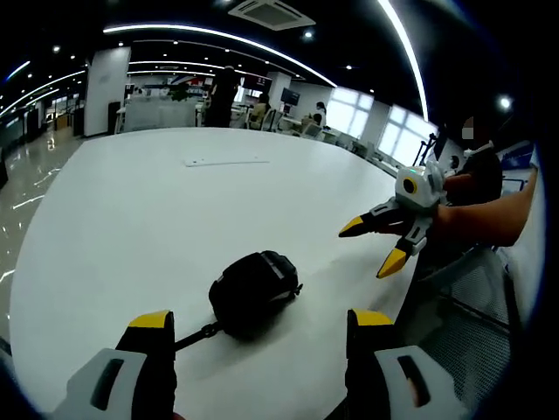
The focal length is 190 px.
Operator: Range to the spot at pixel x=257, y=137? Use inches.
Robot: Roughly 37.8 inches.
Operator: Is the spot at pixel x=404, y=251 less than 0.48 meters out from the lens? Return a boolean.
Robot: true
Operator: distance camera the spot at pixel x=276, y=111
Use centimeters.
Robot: It's about 311.9 centimeters away.
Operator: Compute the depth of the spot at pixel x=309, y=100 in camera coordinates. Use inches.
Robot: I'd estimate 226.7 inches.
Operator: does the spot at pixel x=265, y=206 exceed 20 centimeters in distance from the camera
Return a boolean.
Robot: true
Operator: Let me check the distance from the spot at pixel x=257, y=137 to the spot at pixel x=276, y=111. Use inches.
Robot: ~107.3 inches
